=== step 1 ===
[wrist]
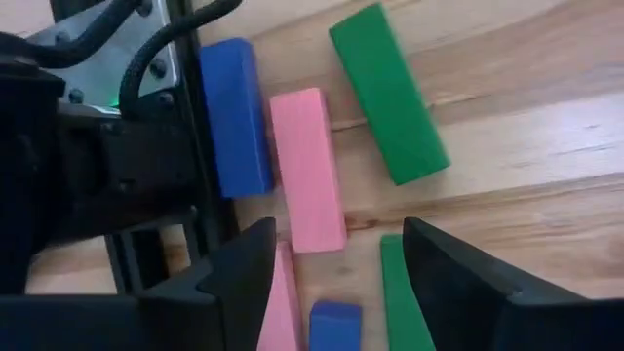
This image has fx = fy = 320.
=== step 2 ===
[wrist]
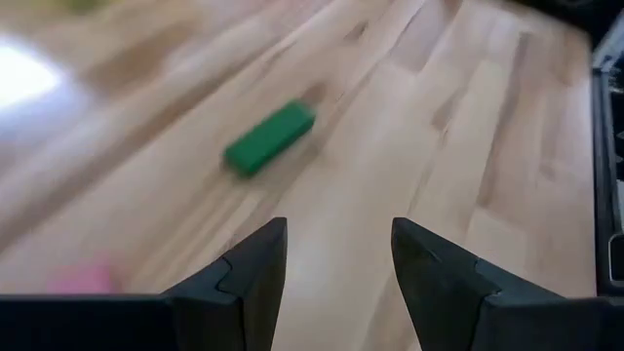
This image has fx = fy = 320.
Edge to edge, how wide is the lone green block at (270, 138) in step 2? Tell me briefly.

The breadth of the lone green block at (270, 138) in step 2 is about 2.6cm.

